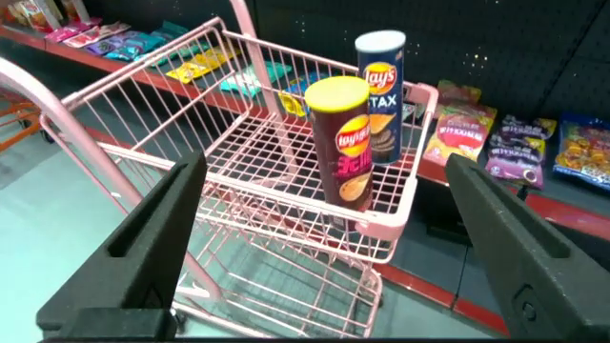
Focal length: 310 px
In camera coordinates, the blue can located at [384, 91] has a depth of 45.4cm.
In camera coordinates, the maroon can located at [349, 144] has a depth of 34.2cm.
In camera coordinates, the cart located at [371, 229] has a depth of 32.5cm.
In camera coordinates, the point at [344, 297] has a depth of 97.8cm.
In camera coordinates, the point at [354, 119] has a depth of 32.3cm.
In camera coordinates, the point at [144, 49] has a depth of 115.0cm.
